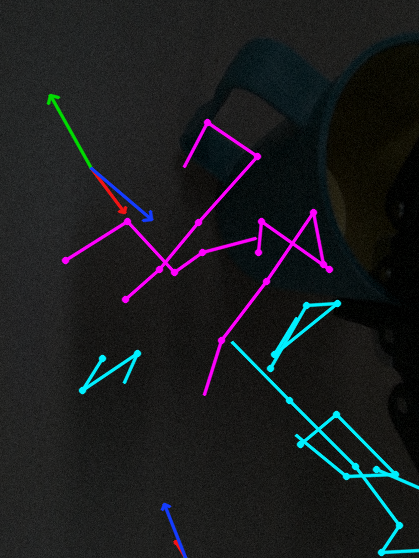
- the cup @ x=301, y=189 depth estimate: 106 mm.
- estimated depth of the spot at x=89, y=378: 178 mm.
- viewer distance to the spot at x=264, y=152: 137 mm.
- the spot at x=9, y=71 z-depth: 161 mm.
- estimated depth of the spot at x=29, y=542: 175 mm.
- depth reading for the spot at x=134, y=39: 176 mm.
